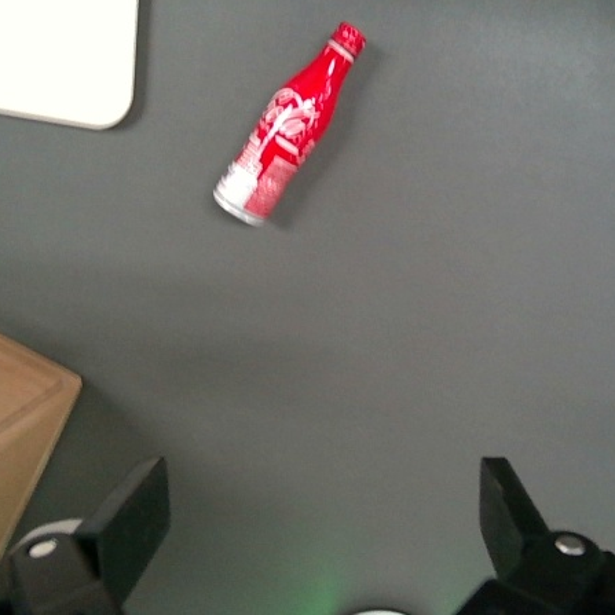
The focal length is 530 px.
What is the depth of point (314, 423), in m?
0.562
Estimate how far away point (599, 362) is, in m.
0.537
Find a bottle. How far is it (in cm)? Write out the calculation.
Pixel: (295, 120)
Opposite edges: (232, 214), (355, 28)
Apparent size = √((355 - 232)² + (214 - 28)²) = 223 px
Real size ≈ 18.8 cm
Depth = focal length × real size / apparent size = 530 × 18.8 / 223 = 44.7 cm
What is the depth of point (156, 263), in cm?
52.5
